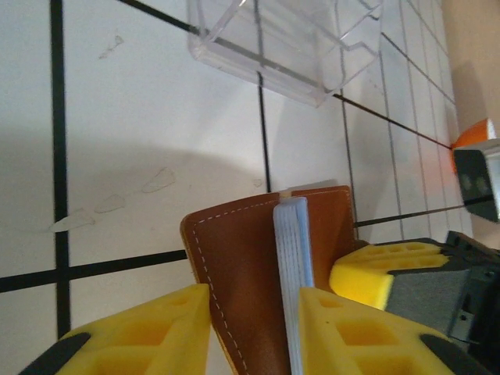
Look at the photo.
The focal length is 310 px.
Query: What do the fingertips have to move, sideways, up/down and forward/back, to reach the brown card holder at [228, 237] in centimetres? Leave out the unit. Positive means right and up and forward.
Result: -0.9, +0.2, +3.0
